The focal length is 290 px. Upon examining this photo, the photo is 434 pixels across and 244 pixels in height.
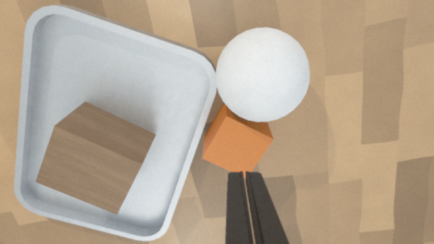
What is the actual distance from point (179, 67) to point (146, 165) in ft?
0.333

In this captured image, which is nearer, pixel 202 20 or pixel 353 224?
pixel 202 20

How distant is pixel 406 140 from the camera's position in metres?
0.268

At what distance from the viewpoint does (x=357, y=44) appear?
9.22 inches

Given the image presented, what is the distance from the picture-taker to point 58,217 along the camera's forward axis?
29.1 centimetres

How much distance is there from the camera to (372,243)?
31.9 centimetres

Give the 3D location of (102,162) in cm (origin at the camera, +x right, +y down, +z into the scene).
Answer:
(-8.6, 3.0, 21.8)

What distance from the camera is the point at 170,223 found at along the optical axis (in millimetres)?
311

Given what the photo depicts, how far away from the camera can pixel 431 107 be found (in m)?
0.255

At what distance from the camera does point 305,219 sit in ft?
1.007

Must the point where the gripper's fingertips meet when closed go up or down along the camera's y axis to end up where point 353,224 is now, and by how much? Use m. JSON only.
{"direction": "down", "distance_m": 0.089}

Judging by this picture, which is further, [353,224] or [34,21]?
[353,224]

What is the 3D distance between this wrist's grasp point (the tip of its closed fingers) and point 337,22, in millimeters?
176

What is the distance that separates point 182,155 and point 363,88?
6.73 inches

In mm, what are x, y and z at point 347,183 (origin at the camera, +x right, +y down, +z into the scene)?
(129, 61, 288)

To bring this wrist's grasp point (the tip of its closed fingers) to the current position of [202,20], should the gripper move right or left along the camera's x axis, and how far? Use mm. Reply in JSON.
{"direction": "left", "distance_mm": 21}

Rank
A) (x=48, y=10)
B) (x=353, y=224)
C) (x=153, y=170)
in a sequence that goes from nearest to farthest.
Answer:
1. (x=48, y=10)
2. (x=153, y=170)
3. (x=353, y=224)

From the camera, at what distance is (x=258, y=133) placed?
22.2cm

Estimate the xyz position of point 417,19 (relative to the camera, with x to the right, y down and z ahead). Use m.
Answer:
(0.155, -0.080, 0.226)

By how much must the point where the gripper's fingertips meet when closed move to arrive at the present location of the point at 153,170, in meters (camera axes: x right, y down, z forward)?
(-0.071, 0.027, 0.174)

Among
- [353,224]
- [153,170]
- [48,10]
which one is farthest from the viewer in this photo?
[353,224]

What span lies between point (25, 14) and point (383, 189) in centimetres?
35.5

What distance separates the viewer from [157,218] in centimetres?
30.5

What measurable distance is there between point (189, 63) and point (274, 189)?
0.150 meters

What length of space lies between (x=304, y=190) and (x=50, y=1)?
27.7 cm

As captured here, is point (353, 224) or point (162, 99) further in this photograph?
point (353, 224)

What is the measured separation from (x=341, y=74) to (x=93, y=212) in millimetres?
275
